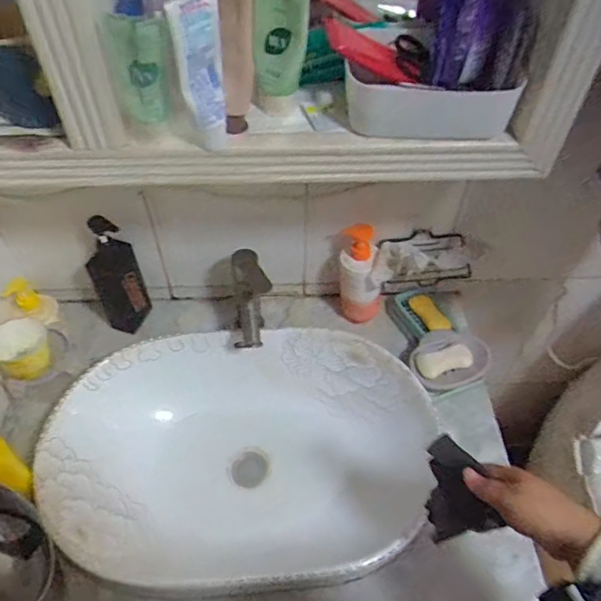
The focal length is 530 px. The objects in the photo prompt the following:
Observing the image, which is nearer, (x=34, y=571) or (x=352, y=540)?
(x=34, y=571)

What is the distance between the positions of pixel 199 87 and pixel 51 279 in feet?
1.792

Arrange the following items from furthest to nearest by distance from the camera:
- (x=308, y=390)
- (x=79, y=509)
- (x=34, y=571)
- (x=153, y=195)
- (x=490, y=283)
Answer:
(x=490, y=283), (x=308, y=390), (x=153, y=195), (x=79, y=509), (x=34, y=571)

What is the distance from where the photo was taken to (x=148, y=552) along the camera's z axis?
759 millimetres

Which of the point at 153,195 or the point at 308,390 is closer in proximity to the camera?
the point at 153,195

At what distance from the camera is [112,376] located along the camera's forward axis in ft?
2.872

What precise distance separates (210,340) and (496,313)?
68.8cm

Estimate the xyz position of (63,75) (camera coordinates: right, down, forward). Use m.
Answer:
(-0.227, -0.216, 0.511)

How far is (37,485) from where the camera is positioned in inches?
28.90

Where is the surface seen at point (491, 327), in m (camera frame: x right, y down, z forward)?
(0.462, 0.066, 1.285)

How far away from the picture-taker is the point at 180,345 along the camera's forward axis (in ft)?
2.960

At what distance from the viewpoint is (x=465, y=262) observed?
0.943 meters

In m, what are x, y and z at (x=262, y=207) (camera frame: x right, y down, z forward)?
(-0.066, -0.162, 0.931)

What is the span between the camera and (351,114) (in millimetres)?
599

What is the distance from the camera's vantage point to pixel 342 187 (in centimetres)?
83.7

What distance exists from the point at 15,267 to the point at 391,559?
743 millimetres

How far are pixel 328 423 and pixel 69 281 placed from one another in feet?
1.699

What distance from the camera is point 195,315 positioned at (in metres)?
1.057

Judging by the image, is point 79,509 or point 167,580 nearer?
point 167,580

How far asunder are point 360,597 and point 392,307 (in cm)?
49.2

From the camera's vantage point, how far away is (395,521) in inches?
29.17

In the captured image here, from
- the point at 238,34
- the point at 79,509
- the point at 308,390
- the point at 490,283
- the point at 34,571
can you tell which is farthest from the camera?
the point at 490,283

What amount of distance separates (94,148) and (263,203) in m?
0.382
